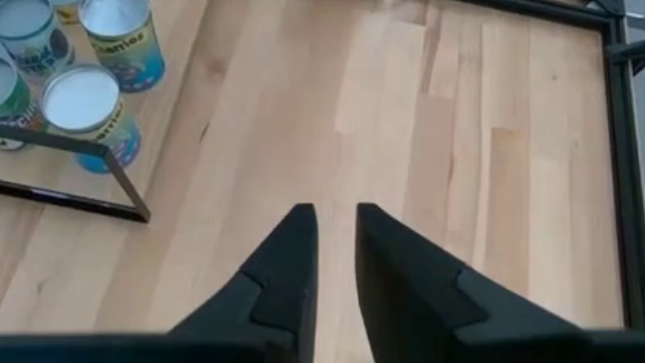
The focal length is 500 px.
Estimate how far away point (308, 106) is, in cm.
60.8
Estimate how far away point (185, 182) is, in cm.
55.6
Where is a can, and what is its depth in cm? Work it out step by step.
Location: (116, 8)
Edges: (94, 51), (153, 25)
Apparent size = √((153 - 94)² + (51 - 25)²) = 64 px
Actual size ≈ 6.2 cm
Depth = focal length × actual size / apparent size = 500 × 6.2 / 64 = 48.4 cm
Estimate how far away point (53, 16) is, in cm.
49.8
